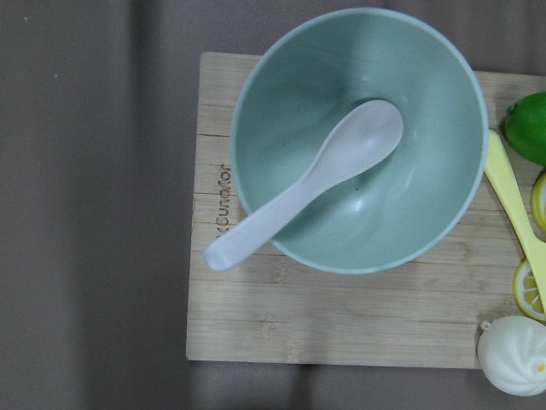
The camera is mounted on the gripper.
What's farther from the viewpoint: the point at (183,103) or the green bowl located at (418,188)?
It's the point at (183,103).

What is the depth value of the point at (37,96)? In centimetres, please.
Depth: 30.8 centimetres.

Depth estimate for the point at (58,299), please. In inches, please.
Maybe 12.4 inches.

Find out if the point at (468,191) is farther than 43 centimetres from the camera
no

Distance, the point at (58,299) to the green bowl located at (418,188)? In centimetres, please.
Approximately 28.3 centimetres.

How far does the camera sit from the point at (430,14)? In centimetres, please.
31.7 centimetres, roughly.

